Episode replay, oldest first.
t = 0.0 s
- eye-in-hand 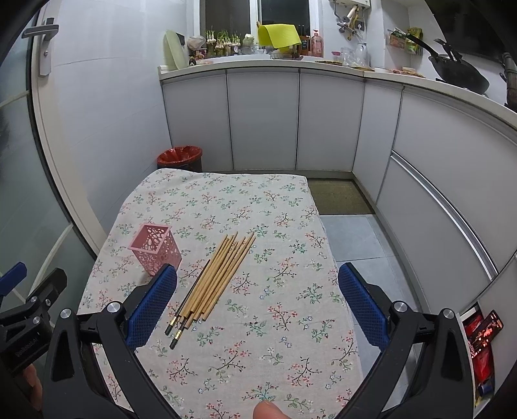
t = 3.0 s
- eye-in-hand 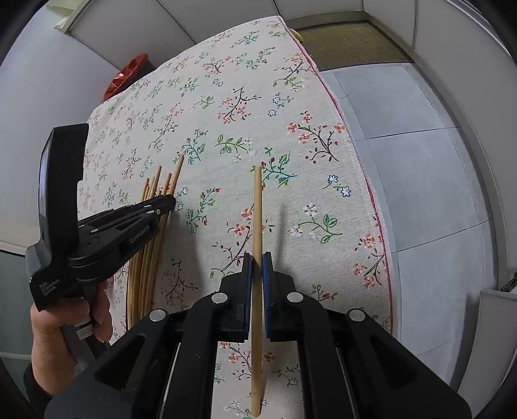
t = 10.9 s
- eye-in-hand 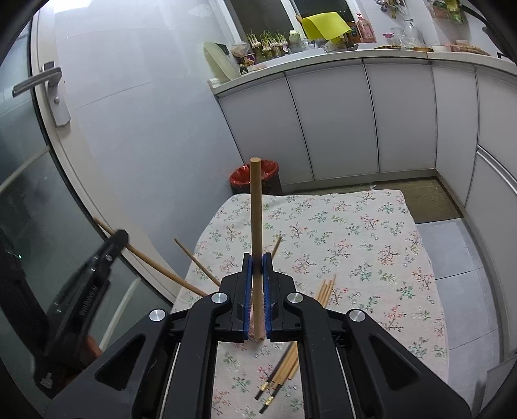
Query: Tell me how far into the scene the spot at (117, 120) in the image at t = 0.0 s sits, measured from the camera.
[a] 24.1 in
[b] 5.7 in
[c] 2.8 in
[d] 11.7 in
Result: a
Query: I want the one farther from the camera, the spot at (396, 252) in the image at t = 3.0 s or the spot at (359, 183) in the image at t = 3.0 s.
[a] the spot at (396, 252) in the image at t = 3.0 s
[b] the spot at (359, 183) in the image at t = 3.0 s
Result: a
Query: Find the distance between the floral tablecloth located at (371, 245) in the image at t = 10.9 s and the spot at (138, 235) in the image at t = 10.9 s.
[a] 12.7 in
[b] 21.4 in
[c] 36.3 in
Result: b
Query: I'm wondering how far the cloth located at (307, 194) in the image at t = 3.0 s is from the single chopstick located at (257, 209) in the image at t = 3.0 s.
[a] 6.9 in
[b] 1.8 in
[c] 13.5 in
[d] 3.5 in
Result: b
